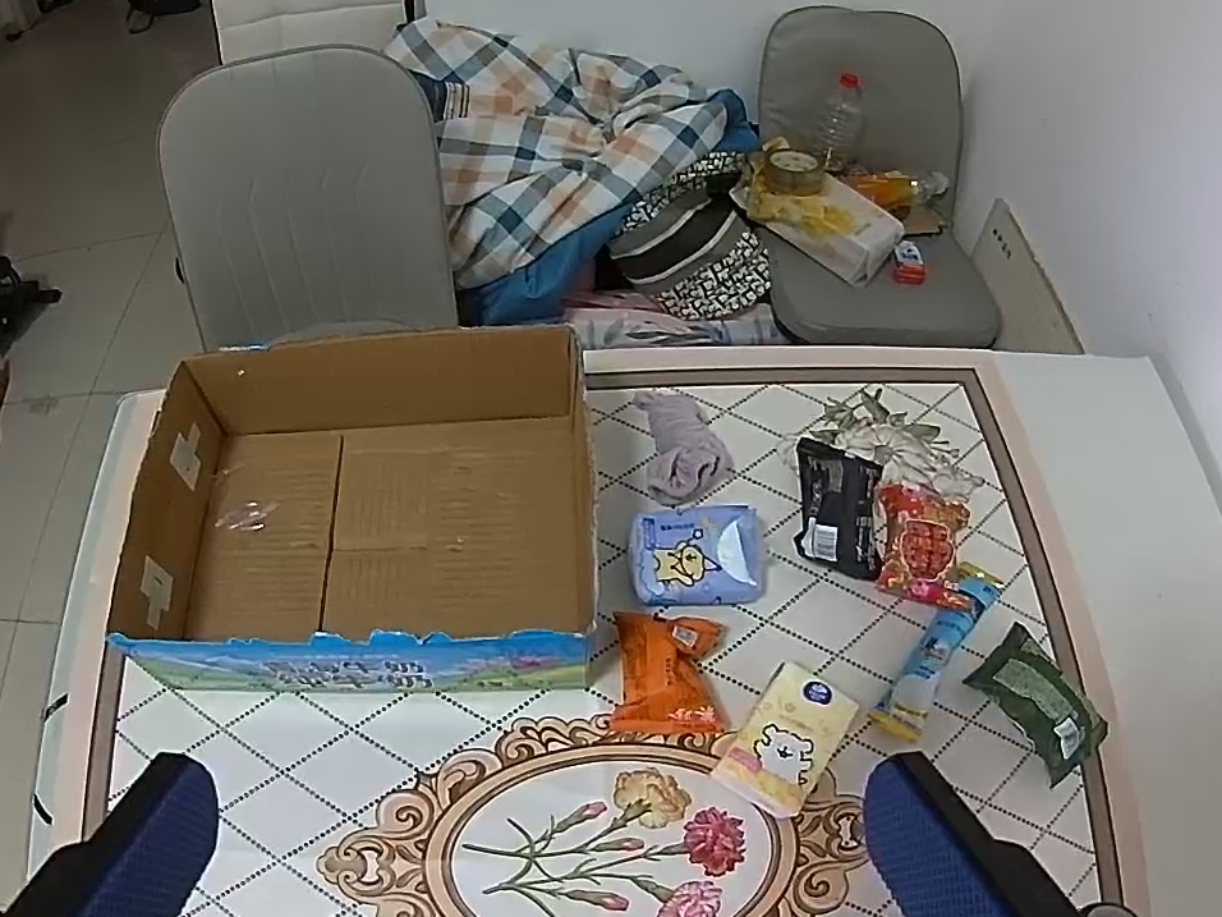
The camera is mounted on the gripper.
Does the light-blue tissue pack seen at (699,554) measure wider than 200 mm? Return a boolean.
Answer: False
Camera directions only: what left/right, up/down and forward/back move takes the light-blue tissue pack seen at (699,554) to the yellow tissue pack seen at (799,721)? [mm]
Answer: Right by 55 mm; down by 111 mm; back by 81 mm.
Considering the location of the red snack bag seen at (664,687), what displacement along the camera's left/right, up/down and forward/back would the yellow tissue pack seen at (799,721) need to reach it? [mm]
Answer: Left by 91 mm; up by 23 mm; forward by 22 mm.
